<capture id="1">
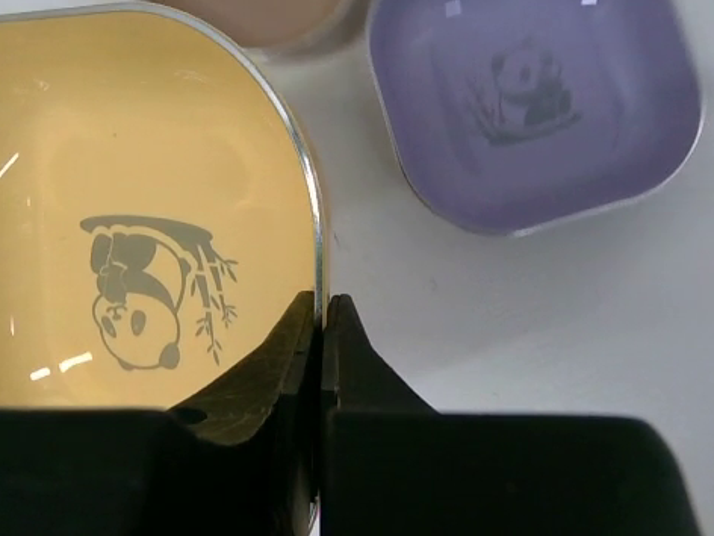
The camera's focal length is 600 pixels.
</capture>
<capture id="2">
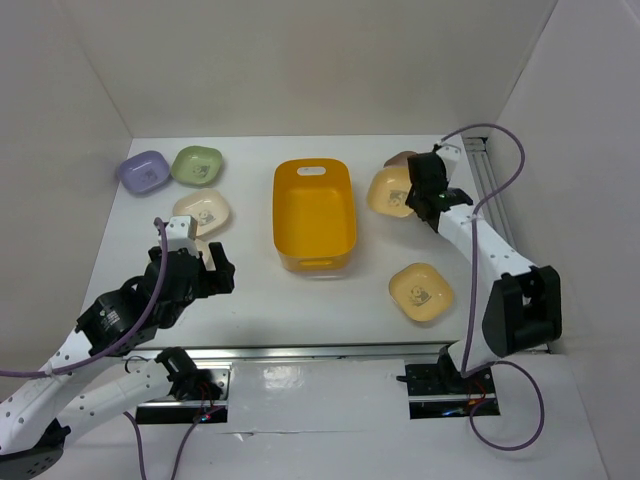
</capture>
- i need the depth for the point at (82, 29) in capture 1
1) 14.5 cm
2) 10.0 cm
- 1
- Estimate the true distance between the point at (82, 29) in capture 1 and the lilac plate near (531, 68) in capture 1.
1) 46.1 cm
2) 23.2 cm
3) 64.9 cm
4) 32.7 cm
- 2
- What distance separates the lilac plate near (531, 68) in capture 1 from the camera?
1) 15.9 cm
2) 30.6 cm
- 2
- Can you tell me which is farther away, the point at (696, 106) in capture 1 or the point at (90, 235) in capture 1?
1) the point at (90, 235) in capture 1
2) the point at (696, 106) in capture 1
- 2
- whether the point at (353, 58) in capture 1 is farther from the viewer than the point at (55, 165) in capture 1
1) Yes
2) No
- 1
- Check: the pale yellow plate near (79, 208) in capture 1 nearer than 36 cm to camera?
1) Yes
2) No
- 1
